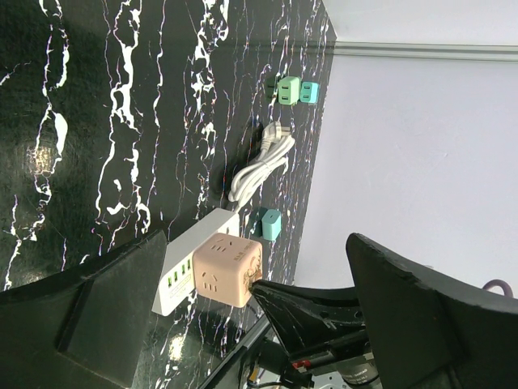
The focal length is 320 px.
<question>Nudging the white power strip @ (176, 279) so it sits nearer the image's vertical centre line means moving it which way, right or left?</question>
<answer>Right</answer>
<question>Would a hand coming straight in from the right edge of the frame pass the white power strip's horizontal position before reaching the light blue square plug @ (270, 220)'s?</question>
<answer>No</answer>
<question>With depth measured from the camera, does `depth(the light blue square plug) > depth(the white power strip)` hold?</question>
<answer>Yes</answer>
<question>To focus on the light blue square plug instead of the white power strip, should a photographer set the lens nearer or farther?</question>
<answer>Farther</answer>
